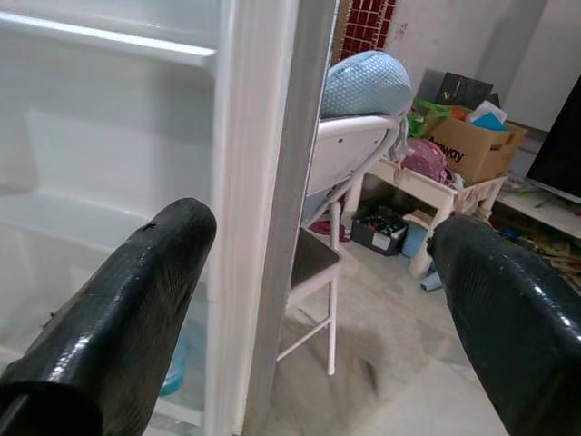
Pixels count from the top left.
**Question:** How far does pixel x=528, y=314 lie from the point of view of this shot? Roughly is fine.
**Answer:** Roughly 6 centimetres

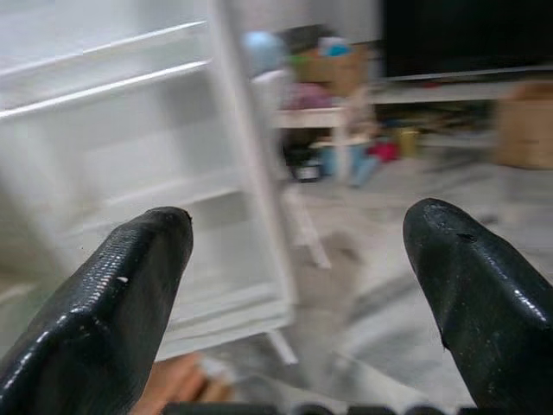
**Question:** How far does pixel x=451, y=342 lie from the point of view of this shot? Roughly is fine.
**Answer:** Roughly 8 centimetres

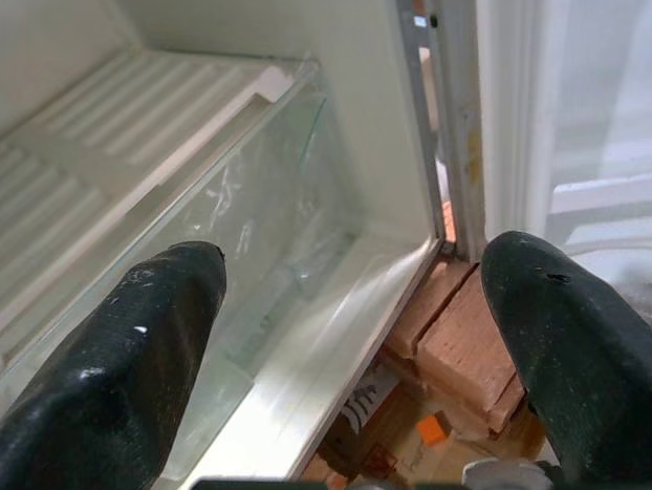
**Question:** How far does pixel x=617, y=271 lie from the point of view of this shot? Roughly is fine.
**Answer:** Roughly 35 centimetres

